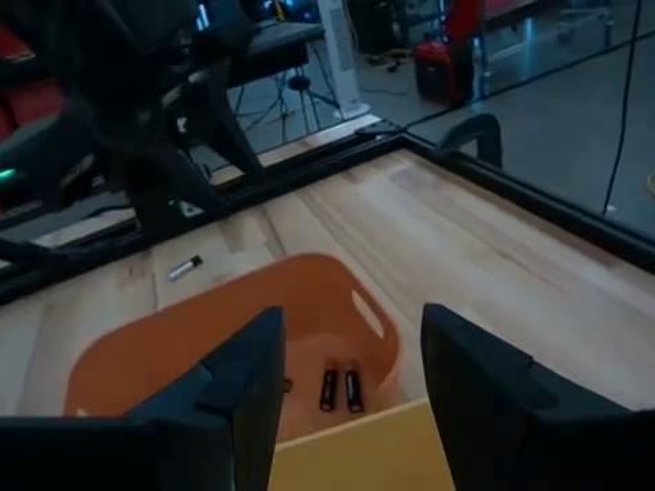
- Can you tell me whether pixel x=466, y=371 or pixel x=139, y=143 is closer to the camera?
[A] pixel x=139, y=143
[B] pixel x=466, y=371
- B
